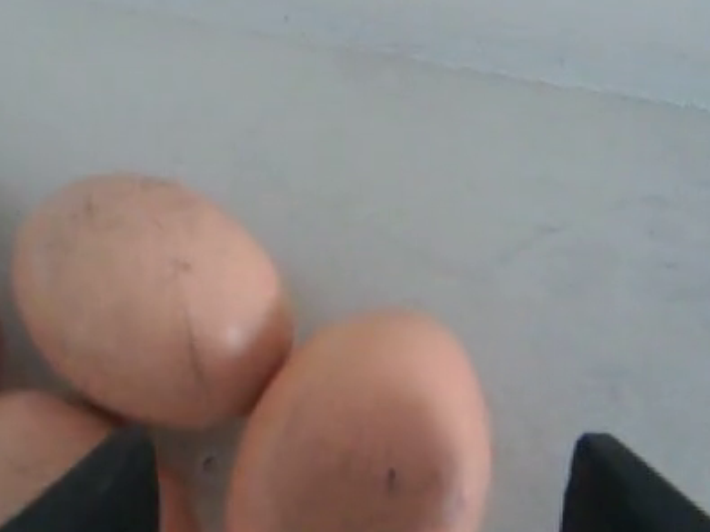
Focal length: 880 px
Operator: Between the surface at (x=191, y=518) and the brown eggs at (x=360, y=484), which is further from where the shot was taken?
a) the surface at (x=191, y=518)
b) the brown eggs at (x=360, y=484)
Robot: a)
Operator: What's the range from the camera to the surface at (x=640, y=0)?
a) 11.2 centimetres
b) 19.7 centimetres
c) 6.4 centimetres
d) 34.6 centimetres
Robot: b)
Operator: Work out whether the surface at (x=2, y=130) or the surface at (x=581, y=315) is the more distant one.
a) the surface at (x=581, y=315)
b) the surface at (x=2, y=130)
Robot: b)
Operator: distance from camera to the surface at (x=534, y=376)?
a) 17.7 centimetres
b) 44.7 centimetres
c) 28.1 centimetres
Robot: a)
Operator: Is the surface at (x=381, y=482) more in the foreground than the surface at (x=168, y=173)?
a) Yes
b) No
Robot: a)
